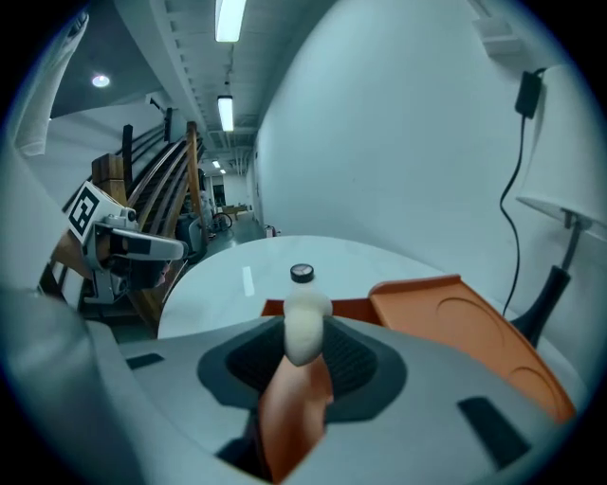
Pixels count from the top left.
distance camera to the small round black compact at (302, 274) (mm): 276
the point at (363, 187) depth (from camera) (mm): 482
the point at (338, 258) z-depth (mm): 371
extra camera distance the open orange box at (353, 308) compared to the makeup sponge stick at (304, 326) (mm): 50
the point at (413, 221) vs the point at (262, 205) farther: point at (262, 205)
